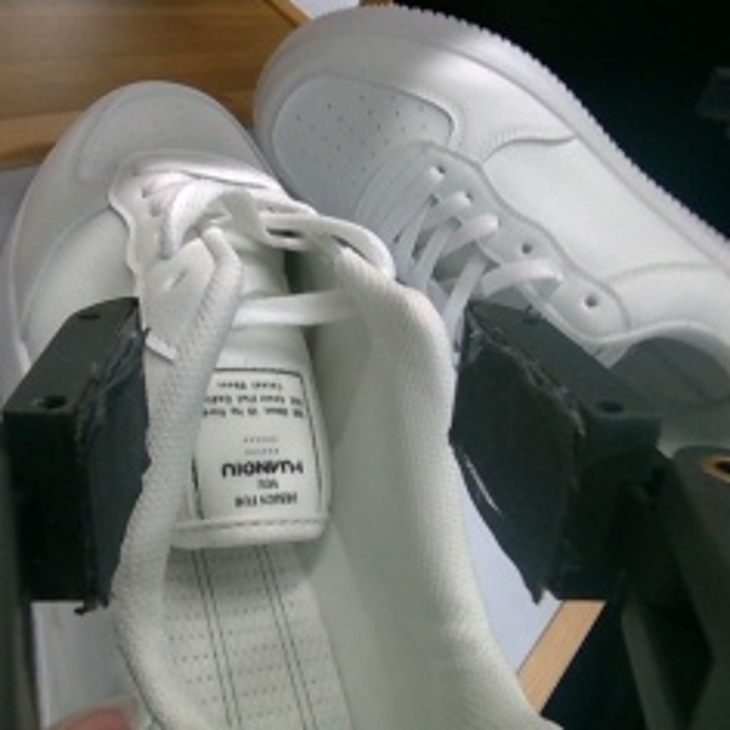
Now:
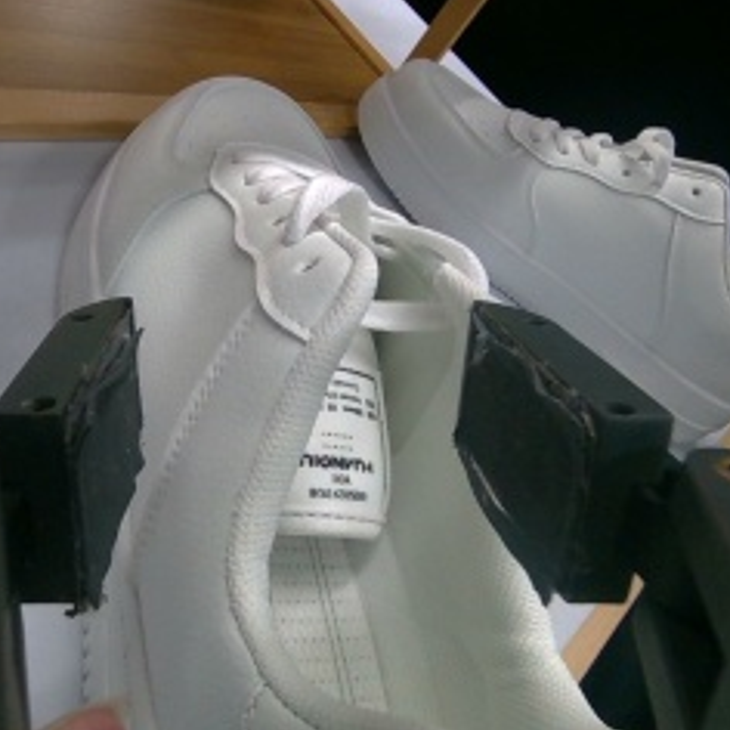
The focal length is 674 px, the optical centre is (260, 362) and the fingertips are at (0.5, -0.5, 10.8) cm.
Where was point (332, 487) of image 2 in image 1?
[258, 493]
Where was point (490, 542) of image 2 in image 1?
[420, 532]
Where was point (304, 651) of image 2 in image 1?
[254, 660]
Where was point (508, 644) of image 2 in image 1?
[447, 634]
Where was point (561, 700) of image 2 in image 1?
[491, 687]
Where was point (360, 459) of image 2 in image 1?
[287, 460]
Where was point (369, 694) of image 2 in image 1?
[326, 694]
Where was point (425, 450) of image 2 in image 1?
[358, 442]
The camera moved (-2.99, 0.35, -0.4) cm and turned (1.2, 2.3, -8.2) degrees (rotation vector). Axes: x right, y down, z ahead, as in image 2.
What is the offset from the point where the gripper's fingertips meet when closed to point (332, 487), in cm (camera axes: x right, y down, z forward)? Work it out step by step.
Same point in image 1: (258, 493)
Lens distortion: small
Without the rotation = (258, 493) rotated by (-1.2, -2.3, 8.2) degrees = (211, 504)
Shift in x = 211 - 332 = -121 px
Pixels from centre = 211 - 260 = -49 px
Depth = (focal length * move right - pixels from centre * move ahead) / shift = (674 * (-2.99) - (-49) * (-0.4)) / (-121) = (-2015.26 - 19.6) / (-121) = -2034.86 / (-121) = 16.8 cm
Right of the camera = (x - centre x) * depth / focal length = (332 - 260) * 16.8 / 674 = 1.8 cm
Down from the camera = (y - centre y) * depth / focal length = (487 - 362) * 16.8 / 674 = 3.1 cm
From the fingertips = (right, down, depth) - fingertips = (1.8, 3.1, 16.8) - (0.5, -0.5, 10.8) = (1.3, 3.6, 6.0) cm
Would the fingertips close on that exact spot? no
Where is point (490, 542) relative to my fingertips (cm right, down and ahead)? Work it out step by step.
Same point in image 1: (420, 532)
Lens distortion: small
Without the rotation = (420, 532) rotated by (-1.2, -2.3, 8.2) degrees = (366, 565)
Shift in x = 366 - 490 = -124 px
Pixels from centre = 366 - 260 = 106 px
Depth = (focal length * move right - pixels from centre * move ahead) / shift = (674 * (-2.99) - 106 * (-0.4)) / (-124) = (-2015.26 - (-42.4)) / (-124) = -1972.86 / (-124) = 15.9 cm
Right of the camera = (x - centre x) * depth / focal length = (490 - 260) * 15.9 / 674 = 5.4 cm
Down from the camera = (y - centre y) * depth / focal length = (542 - 362) * 15.9 / 674 = 4.2 cm
From the fingertips = (right, down, depth) - fingertips = (5.4, 4.2, 15.9) - (0.5, -0.5, 10.8) = (4.9, 4.7, 5.1) cm
Would the fingertips close on that exact spot? no
